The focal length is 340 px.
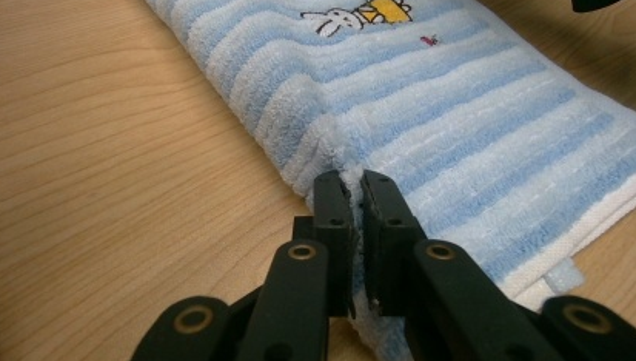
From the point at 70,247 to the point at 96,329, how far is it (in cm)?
2.9

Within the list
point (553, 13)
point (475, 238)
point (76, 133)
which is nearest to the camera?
point (475, 238)

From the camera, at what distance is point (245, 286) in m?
0.105

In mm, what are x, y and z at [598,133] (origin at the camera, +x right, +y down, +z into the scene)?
(118, -20, 141)

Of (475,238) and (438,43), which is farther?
(438,43)

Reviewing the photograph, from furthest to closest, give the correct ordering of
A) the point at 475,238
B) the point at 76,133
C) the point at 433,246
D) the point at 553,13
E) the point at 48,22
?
the point at 553,13 > the point at 48,22 > the point at 76,133 > the point at 475,238 > the point at 433,246

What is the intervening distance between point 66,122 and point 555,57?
242 millimetres

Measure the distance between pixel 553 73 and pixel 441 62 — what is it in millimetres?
60

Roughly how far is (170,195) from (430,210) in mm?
89

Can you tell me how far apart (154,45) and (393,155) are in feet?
0.417

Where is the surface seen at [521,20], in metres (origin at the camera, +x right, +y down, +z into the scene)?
(0.123, -0.097, 0.202)

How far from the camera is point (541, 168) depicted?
12.4 cm

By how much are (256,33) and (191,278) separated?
3.41 inches

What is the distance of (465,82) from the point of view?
5.89 inches

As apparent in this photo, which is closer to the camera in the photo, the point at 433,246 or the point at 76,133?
the point at 433,246

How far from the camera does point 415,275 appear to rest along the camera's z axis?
0.071 m

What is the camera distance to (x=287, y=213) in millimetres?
118

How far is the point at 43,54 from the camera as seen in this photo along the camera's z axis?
0.491 ft

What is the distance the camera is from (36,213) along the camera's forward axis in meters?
0.111

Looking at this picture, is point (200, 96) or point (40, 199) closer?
point (40, 199)

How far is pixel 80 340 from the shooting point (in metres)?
0.093

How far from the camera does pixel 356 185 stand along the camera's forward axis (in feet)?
0.324

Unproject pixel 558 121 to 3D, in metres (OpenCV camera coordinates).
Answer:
(0.103, -0.026, 0.144)
